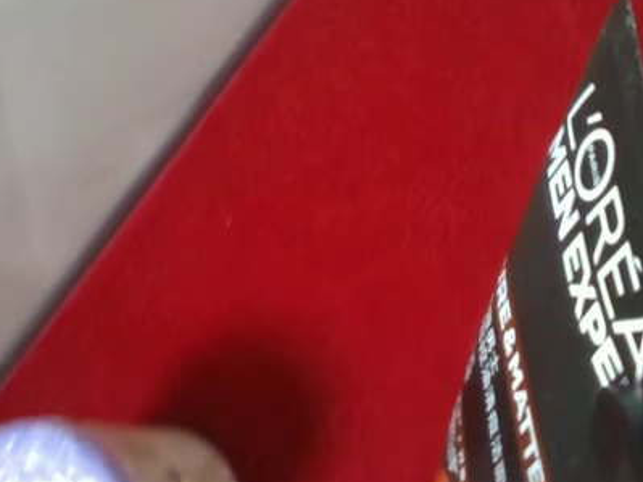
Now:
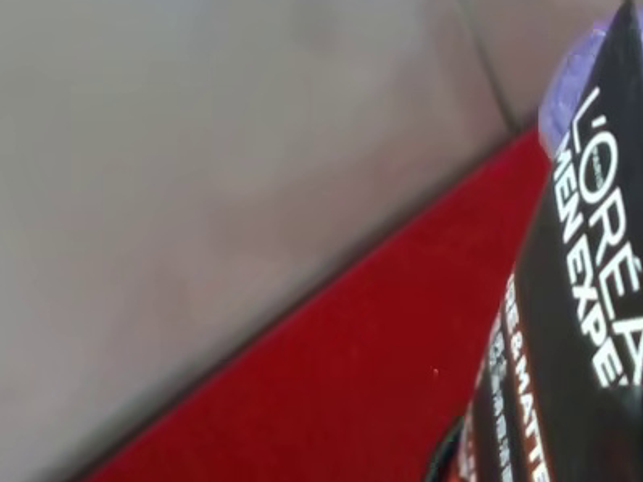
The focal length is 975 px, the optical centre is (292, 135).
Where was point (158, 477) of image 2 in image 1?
out of view
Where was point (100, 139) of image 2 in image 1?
out of view
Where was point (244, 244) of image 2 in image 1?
out of view
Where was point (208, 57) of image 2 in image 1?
out of view
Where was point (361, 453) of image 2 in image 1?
out of view
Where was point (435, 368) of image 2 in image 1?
out of view
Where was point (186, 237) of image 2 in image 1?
out of view
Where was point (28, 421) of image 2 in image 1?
out of view
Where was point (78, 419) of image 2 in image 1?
out of view
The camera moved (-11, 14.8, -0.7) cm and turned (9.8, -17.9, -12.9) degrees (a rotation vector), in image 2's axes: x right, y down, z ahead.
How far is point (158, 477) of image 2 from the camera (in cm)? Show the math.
In image 1: out of view, so can't triangulate
Depth by eye ≈ 35.5 cm
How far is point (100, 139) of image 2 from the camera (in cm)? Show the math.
In image 1: out of view, so can't triangulate
Depth by eye ≈ 28.6 cm
